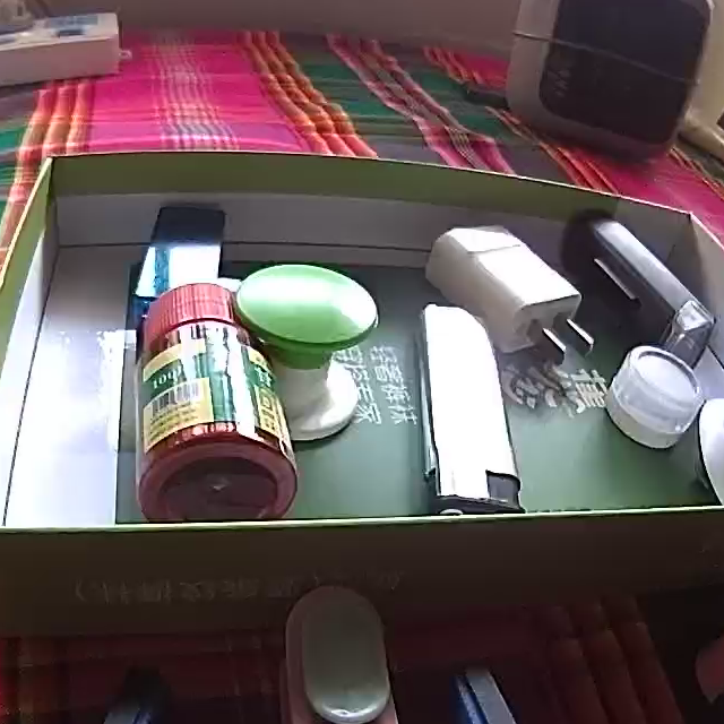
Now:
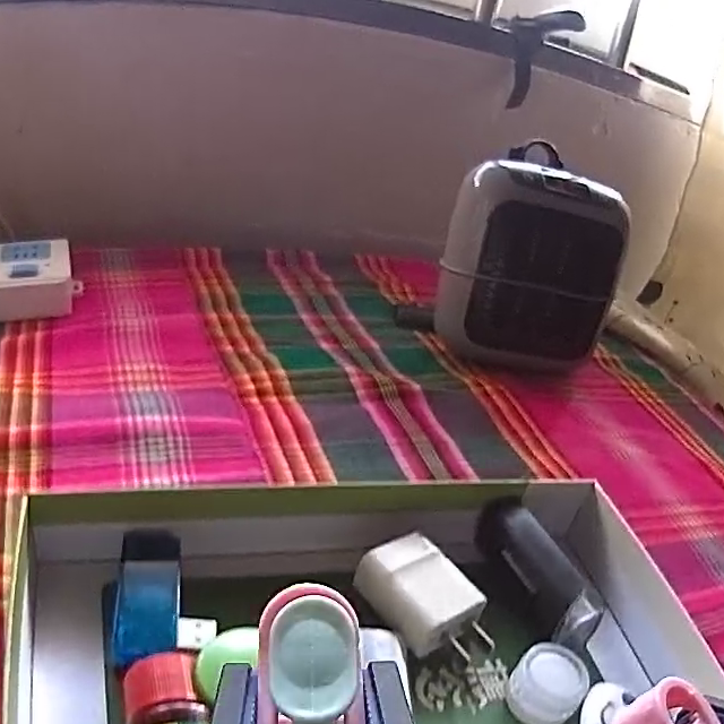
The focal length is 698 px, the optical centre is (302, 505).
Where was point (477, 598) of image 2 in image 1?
[572, 292]
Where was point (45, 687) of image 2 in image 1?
[51, 353]
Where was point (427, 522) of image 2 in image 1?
[509, 221]
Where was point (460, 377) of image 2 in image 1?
[535, 142]
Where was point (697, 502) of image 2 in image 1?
out of view
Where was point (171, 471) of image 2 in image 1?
hidden
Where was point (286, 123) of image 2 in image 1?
out of view
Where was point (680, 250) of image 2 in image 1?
out of view
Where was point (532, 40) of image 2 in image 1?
out of view
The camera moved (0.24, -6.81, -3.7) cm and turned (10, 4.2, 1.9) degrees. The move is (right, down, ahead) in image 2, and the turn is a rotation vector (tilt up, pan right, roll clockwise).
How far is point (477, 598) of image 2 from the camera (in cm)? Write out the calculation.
Match in image 1: (572, 292)
Lens distortion: too large to triangulate
Depth ≈ 25.2 cm
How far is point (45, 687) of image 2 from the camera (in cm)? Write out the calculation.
Match in image 1: (51, 353)
Lens distortion: too large to triangulate
Depth ≈ 21.5 cm
